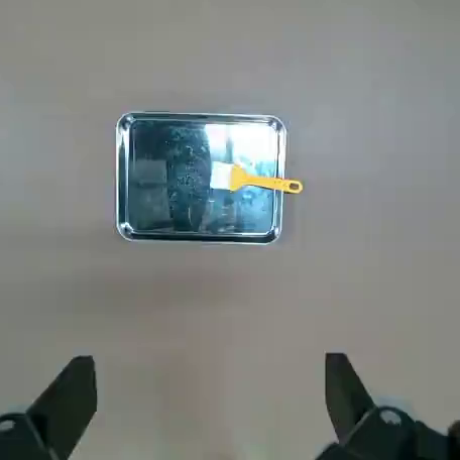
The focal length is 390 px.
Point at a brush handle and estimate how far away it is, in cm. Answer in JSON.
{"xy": [272, 183], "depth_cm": 62.9}
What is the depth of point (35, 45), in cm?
60.7
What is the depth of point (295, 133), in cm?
62.9
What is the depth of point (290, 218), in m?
0.646
